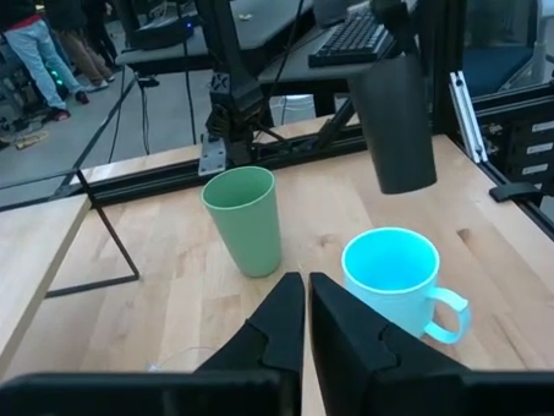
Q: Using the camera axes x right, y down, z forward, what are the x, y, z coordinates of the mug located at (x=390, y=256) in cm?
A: (12.3, 3.3, 40.1)
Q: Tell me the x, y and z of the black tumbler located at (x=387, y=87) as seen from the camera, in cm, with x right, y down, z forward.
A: (11.3, -13.2, 38.0)
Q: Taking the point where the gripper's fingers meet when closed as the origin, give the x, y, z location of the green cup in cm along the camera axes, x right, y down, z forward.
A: (-5.0, -5.5, 38.4)
